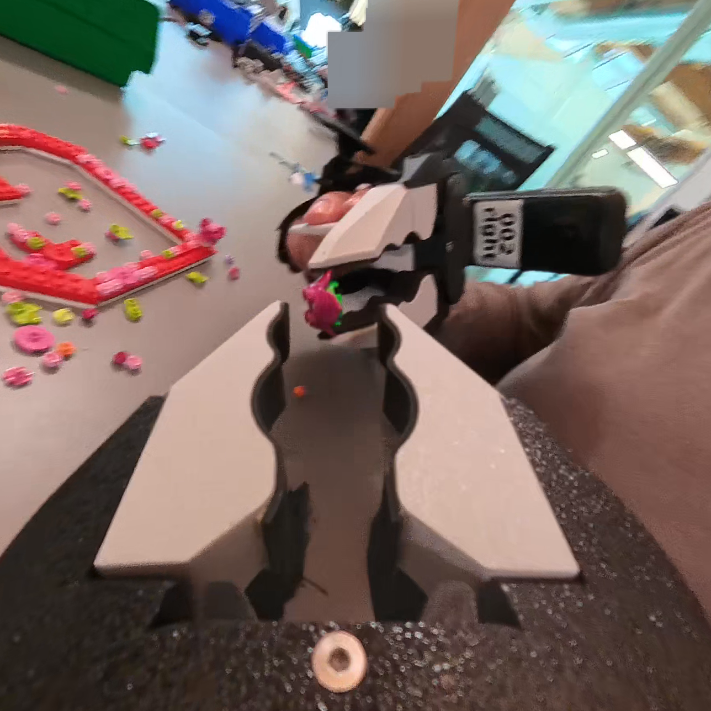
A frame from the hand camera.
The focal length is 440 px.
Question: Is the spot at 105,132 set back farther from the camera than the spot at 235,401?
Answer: yes

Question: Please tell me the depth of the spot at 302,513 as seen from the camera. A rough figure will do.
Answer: 23 cm

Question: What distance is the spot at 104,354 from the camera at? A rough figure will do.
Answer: 23 cm

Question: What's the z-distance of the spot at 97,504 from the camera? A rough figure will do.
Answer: 7 cm

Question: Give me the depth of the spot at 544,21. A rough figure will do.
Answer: 480 cm

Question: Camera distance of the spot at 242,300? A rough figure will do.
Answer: 35 cm

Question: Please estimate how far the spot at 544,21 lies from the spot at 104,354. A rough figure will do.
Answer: 616 cm

